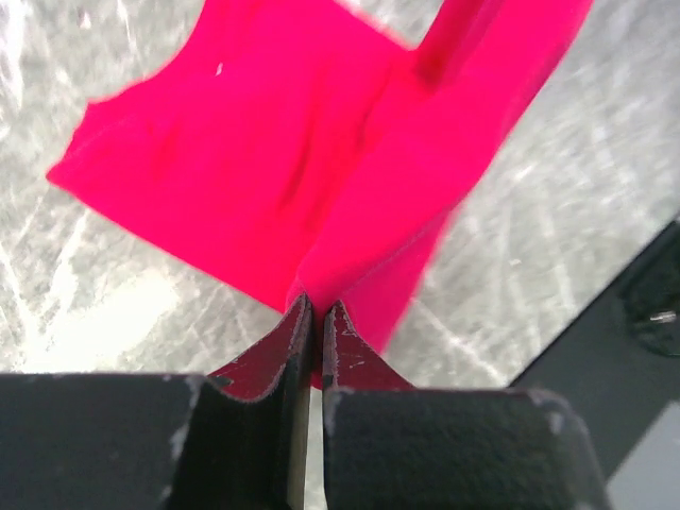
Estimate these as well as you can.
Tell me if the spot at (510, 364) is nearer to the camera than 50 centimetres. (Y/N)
Y
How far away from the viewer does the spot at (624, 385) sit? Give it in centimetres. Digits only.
36.5
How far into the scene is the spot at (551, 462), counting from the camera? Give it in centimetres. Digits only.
3.0
